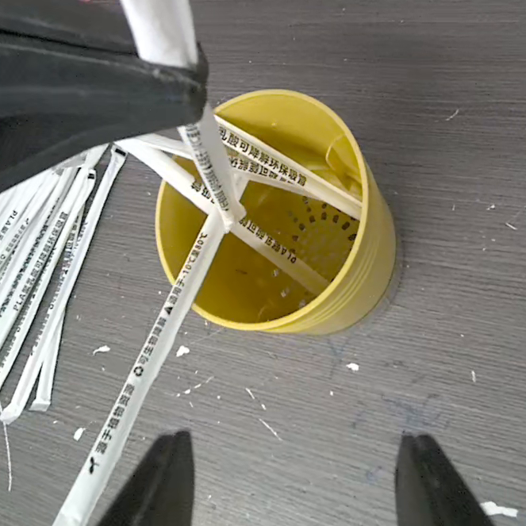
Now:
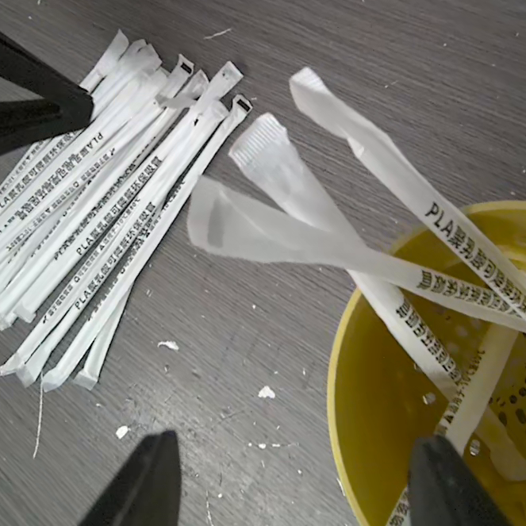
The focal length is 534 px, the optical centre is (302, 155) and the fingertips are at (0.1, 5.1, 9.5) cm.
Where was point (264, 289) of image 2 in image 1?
[164, 276]
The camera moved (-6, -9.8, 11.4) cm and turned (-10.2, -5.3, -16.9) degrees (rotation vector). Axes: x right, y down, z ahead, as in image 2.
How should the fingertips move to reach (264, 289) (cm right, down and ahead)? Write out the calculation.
Match in image 1: (164, 276)
Lens distortion: small
Without the rotation = (164, 276) rotated by (10.2, 5.3, 16.9) degrees = (203, 143)
Shift in y = 143 - 289 = -146 px
Pixels from centre = 143 - 155 = -12 px
Depth = (focal length * move down - pixels from centre * move ahead) / shift = (534 * (-9.8) - (-12) * 11.4) / (-146) = (-5233.2 - (-136.8)) / (-146) = -5096.4 / (-146) = 34.9 cm
Right of the camera ~ -2.5 cm
Down from the camera ~ 8.2 cm
From the fingertips = (right, down, depth) - fingertips = (-2.5, 8.2, 34.9) - (0.1, 5.1, 9.5) = (-2.6, 3.1, 25.4) cm
Between the fingers? no
